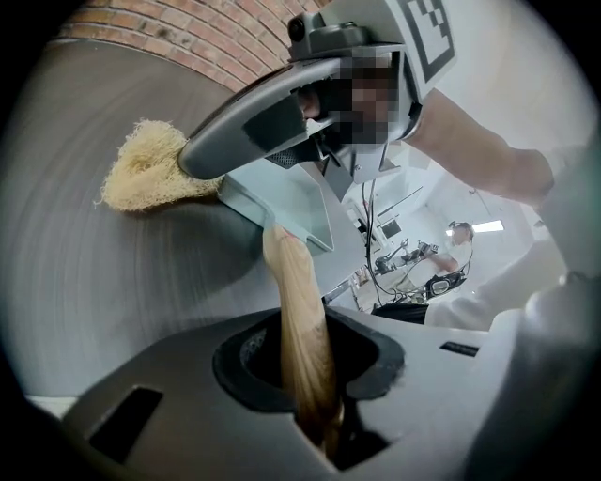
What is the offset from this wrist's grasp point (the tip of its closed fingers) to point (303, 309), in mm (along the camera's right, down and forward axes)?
(-8, -10, -29)

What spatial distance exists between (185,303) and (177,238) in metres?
0.046

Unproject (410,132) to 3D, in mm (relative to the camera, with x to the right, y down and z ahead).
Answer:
(70, -69, 66)

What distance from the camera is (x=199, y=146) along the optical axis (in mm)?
55

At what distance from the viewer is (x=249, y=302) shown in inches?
4.00

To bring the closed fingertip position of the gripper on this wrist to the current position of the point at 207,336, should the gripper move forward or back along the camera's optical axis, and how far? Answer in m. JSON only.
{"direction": "back", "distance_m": 0.042}

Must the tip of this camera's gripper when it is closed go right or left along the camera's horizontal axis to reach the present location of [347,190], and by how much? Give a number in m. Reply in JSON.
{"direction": "right", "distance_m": 0.402}

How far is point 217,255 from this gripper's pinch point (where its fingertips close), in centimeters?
8.6

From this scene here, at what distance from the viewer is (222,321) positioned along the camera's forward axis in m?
0.078

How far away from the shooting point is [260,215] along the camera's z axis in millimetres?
149

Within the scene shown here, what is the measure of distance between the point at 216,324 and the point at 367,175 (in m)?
0.166

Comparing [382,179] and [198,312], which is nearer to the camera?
[198,312]

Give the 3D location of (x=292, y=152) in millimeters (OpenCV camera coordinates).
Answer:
(-10, -83, 125)

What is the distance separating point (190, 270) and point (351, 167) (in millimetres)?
144

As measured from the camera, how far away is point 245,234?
0.443 ft

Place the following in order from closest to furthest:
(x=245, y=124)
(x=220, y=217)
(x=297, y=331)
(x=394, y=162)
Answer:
(x=245, y=124) < (x=297, y=331) < (x=220, y=217) < (x=394, y=162)

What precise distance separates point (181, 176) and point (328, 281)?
0.226 metres

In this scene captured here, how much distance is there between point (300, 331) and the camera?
0.073 metres

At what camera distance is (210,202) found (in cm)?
11.9

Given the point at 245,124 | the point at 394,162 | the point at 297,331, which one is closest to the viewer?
the point at 245,124

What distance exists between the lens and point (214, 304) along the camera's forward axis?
3.17 inches

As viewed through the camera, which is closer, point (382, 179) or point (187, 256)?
point (187, 256)

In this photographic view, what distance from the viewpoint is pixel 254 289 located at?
111mm

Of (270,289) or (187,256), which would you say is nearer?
(187,256)

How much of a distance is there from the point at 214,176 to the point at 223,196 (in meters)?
0.064

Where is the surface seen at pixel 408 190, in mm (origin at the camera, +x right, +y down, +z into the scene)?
(1596, -726, 1794)
